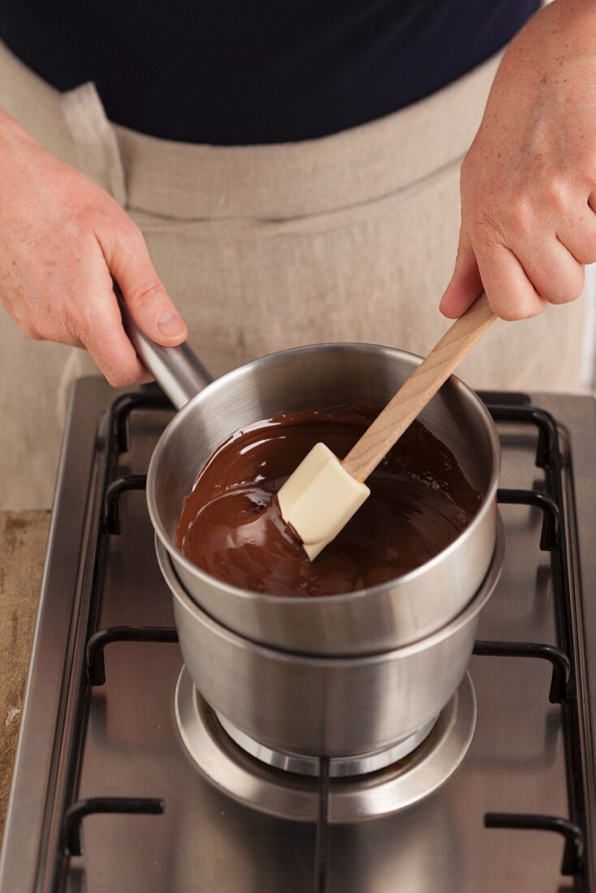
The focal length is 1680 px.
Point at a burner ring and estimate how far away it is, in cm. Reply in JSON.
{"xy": [304, 787], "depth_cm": 84.8}
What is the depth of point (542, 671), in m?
0.896
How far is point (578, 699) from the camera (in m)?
0.873
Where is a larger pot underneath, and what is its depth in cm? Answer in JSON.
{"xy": [326, 682], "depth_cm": 77.4}
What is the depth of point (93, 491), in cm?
99.1
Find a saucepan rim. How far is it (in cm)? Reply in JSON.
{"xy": [339, 597], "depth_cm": 73.5}
